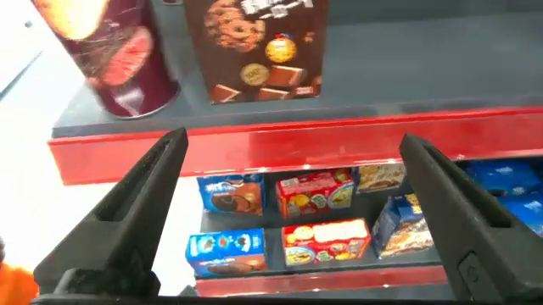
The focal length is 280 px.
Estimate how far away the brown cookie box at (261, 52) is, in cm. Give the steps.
Physical span ≈ 8.6 cm
Edge pixels: (196, 52), (324, 52)
Span in pixels = 324 − 196 = 128 px
Distance = focal length × physical span ÷ span in pixels = 280 × 8.6 ÷ 128 = 18.8 cm
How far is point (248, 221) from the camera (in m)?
0.571
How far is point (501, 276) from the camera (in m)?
0.069
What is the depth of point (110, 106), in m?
0.205
